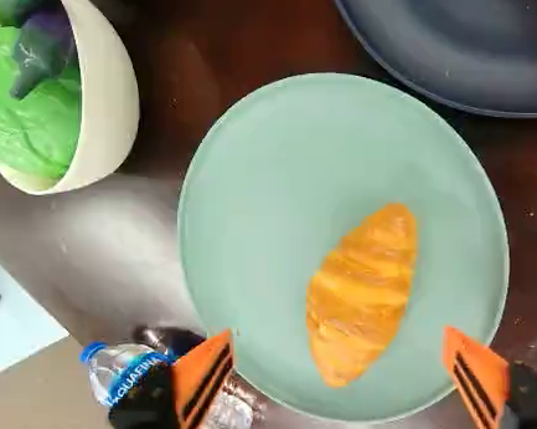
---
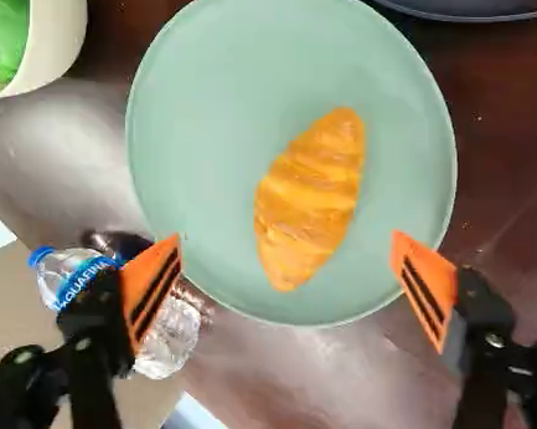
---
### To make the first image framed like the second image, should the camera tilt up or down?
Down.

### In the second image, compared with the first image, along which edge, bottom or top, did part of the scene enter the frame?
Bottom.

